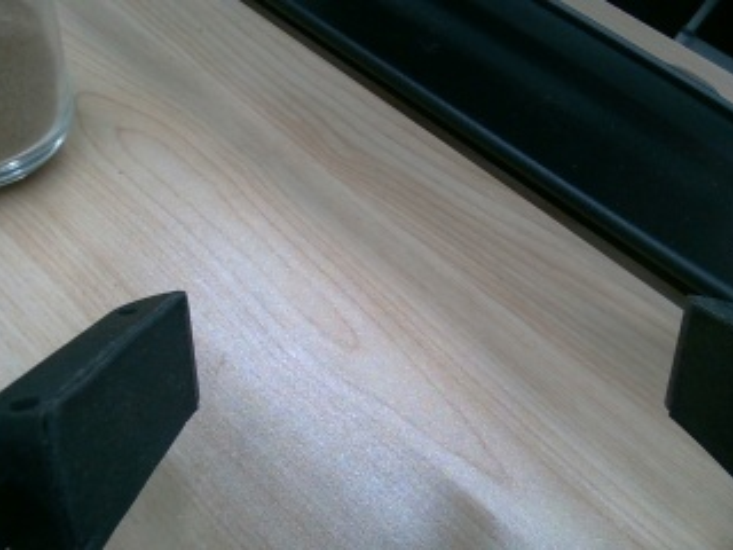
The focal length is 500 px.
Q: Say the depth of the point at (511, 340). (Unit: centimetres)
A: 14.9 centimetres
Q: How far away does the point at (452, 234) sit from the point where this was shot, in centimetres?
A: 17.2 centimetres
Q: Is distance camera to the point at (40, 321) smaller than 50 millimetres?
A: No
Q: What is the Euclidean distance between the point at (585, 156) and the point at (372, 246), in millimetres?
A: 116 millimetres
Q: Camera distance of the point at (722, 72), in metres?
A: 0.408 metres
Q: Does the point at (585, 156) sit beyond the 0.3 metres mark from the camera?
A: No
